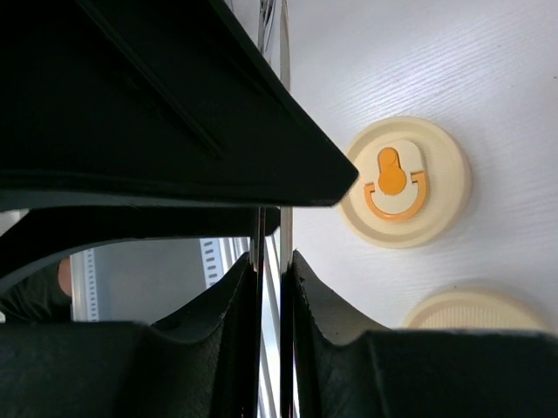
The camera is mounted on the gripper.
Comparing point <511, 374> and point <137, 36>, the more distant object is point <137, 36>.
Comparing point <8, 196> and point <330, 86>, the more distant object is point <330, 86>.
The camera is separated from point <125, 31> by 2.9 in.
